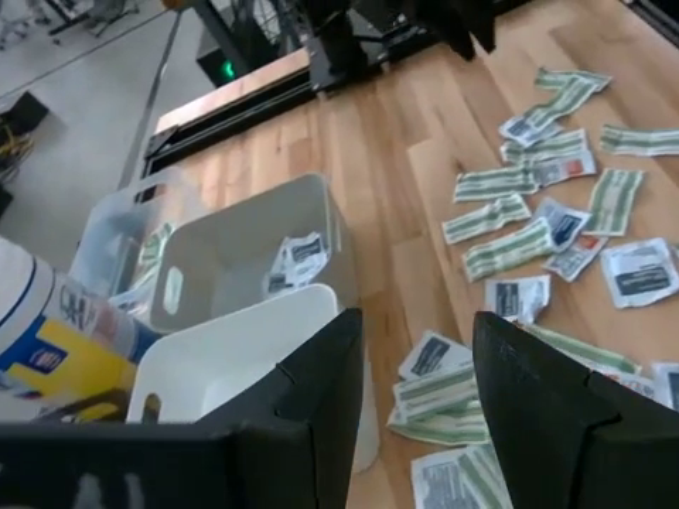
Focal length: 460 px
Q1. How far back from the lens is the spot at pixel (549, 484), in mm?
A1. ~67 millimetres.

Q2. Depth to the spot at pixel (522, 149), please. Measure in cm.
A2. ~47.3 centimetres.

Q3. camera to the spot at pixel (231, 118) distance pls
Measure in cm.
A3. ~76.8 centimetres.

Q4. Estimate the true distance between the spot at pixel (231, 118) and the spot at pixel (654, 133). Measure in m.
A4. ~0.605 metres.

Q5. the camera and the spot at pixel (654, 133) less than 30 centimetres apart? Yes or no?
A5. No.

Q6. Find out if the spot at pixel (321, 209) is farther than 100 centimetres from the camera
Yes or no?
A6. No.

